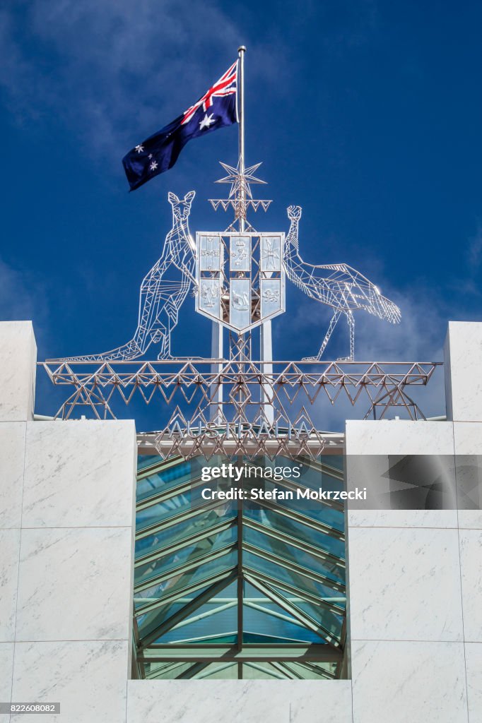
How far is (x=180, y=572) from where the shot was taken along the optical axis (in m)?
21.8

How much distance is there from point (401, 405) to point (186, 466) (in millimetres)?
3861

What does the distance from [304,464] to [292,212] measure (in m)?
5.74

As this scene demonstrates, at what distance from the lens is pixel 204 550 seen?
859 inches

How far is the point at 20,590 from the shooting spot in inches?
701

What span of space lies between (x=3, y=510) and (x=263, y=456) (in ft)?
15.2

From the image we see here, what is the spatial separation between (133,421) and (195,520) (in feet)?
9.90

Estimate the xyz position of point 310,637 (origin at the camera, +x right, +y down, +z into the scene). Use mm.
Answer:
(1413, 5618, 23734)

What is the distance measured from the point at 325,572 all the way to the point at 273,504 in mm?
2017

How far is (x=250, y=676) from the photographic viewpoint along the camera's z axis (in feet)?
86.9

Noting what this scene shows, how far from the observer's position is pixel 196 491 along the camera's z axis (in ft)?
67.4

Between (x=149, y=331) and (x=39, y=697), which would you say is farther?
(x=149, y=331)

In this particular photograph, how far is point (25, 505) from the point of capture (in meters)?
18.2

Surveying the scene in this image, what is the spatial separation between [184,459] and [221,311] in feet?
9.16

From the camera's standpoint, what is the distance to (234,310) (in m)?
20.8

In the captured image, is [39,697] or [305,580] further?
[305,580]

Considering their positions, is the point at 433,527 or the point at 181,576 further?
the point at 181,576

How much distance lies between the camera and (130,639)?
1773 cm

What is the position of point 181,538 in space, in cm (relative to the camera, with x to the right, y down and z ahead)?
(-108, 321, 2117)

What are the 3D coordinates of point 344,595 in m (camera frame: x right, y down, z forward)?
(2.01, 4.55, 22.72)

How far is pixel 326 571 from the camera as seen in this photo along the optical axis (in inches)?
858
